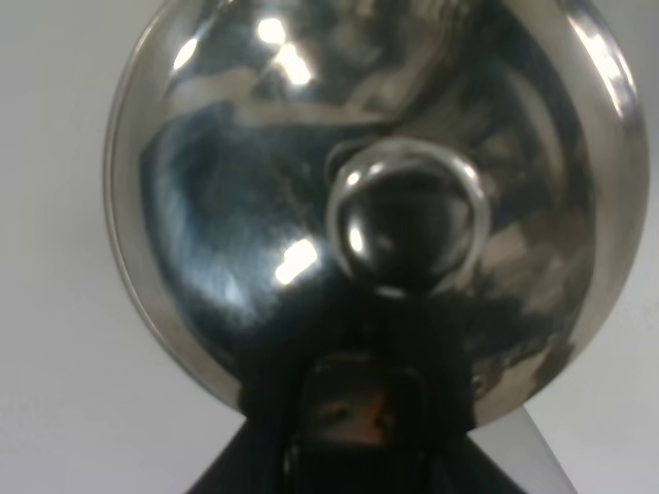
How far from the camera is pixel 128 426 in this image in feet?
0.989

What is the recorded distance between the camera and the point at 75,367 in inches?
11.90

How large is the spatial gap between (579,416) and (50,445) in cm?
26.4

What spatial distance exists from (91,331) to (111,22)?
0.480 feet

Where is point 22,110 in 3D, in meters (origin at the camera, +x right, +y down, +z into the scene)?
(-0.141, -0.062, 0.291)

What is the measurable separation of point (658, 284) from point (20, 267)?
0.280 meters

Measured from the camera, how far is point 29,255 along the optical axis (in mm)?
300

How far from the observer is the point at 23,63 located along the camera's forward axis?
288mm

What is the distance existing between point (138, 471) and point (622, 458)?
0.781 ft

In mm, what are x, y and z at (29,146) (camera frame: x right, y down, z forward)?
(-139, -46, 294)

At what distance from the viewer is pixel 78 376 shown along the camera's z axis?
30.3 cm

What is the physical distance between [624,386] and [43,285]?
27.4 centimetres

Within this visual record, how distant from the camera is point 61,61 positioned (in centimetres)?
29.1

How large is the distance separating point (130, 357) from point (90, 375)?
2.3 cm

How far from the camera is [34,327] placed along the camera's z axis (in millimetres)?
303

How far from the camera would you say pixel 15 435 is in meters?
0.306

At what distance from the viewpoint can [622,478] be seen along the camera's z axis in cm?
32.4

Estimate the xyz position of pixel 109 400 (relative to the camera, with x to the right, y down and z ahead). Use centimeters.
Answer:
(-10.5, 7.4, 30.1)
